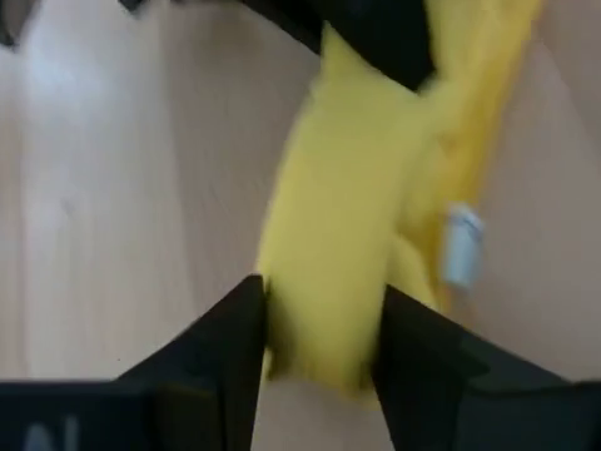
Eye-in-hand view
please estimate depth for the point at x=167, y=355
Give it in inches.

2.5in or so.

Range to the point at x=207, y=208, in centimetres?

It's about 16.7cm away.

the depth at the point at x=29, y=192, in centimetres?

The point at x=29, y=192 sits about 21.2cm away.

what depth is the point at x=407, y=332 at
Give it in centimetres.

Roughly 8.2cm.

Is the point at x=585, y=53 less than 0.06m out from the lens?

no

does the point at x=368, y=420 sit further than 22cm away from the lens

no

